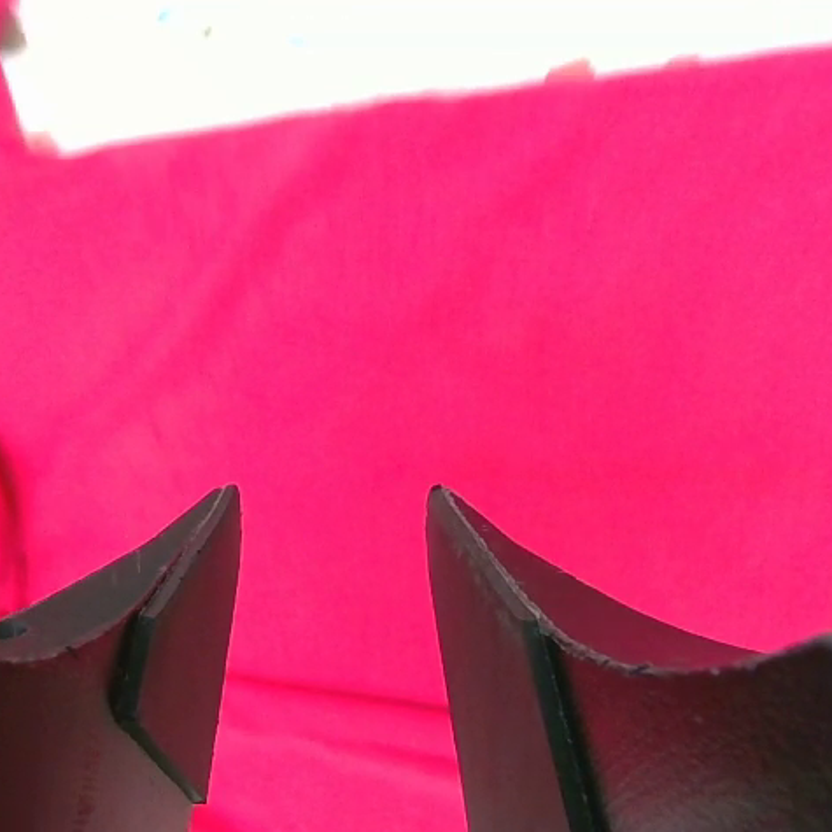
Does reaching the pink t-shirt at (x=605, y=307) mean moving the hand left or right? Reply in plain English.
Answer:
To center on the pink t-shirt at (x=605, y=307), the arm must translate right.
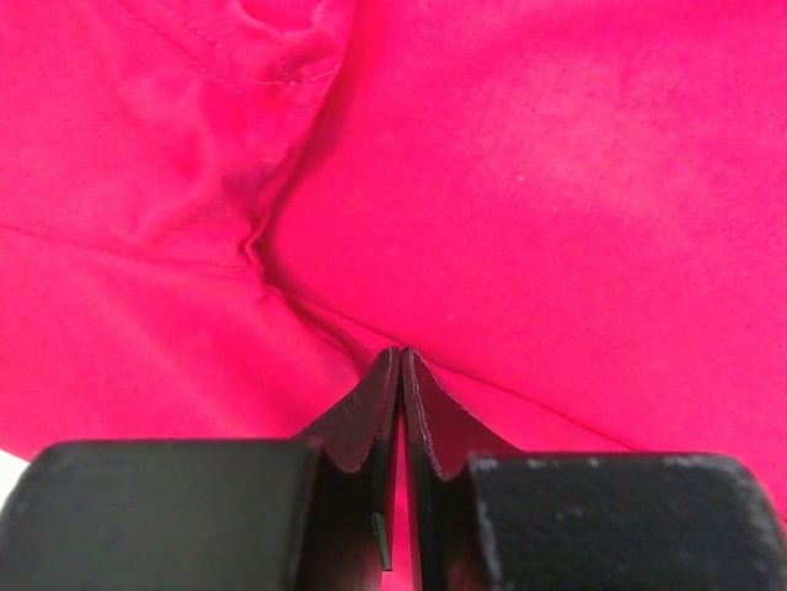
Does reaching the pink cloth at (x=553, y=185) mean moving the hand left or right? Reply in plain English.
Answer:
To center on the pink cloth at (x=553, y=185), the arm must translate right.
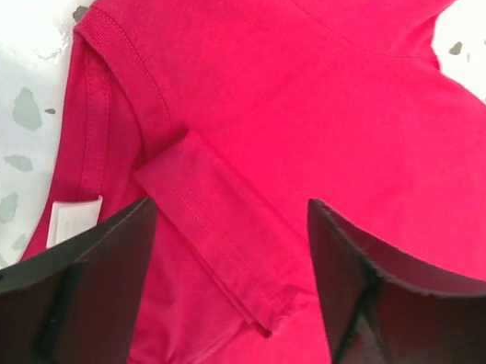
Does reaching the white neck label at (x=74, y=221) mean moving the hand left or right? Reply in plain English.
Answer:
To center on the white neck label at (x=74, y=221), the arm must translate left.
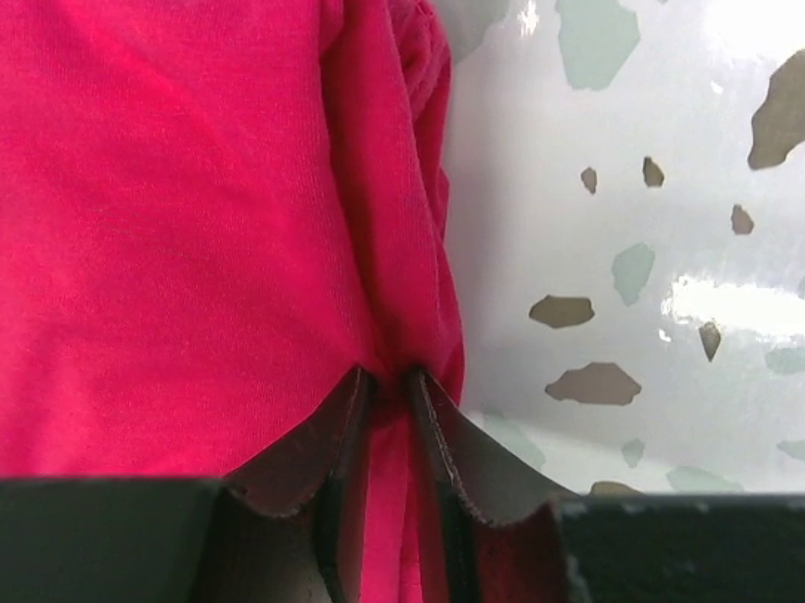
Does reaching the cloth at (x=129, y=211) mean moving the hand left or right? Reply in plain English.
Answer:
To center on the cloth at (x=129, y=211), the arm must translate left.
